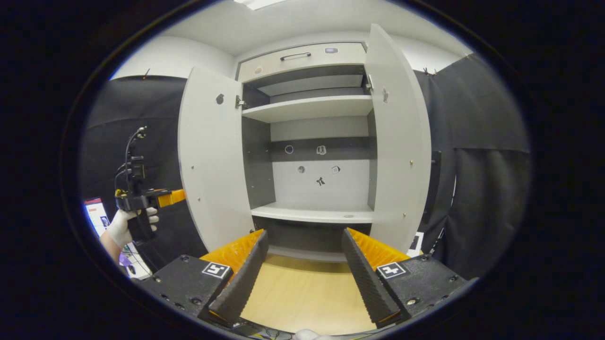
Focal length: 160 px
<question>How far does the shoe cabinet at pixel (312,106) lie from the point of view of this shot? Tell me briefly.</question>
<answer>48.6 centimeters or so.</answer>
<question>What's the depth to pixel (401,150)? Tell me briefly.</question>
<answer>Its depth is about 24.0 centimeters.</answer>
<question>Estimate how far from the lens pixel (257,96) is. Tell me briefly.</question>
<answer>Depth: 61.8 centimeters.</answer>
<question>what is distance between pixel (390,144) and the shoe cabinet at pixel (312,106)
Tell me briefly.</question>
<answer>Just about 31.6 centimeters.</answer>
